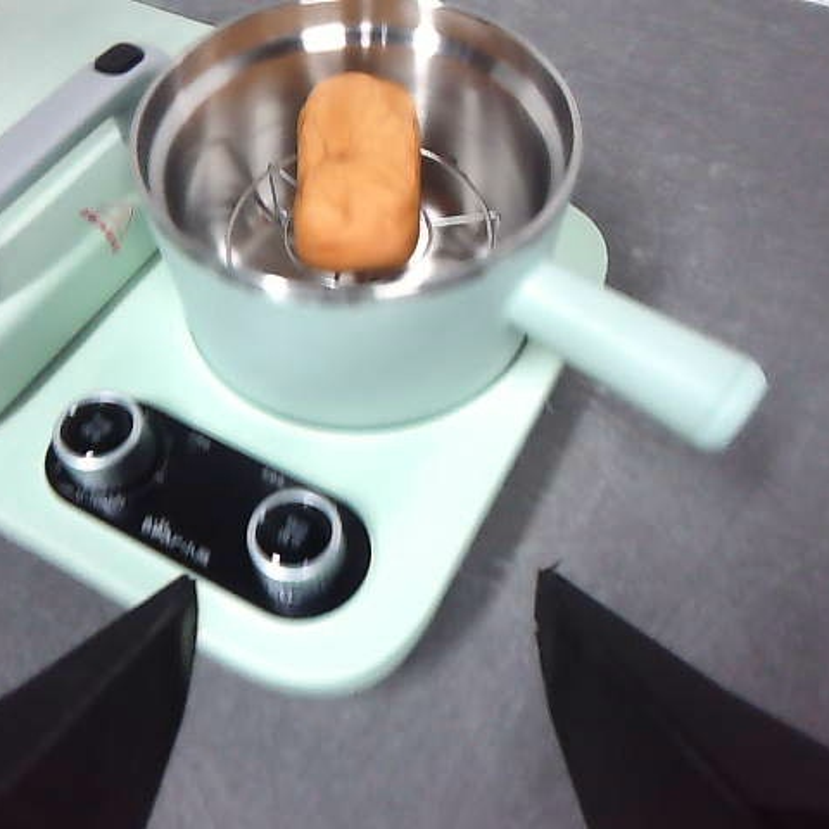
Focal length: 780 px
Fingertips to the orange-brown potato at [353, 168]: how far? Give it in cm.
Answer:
18.6
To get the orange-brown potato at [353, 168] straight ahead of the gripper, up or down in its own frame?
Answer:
up
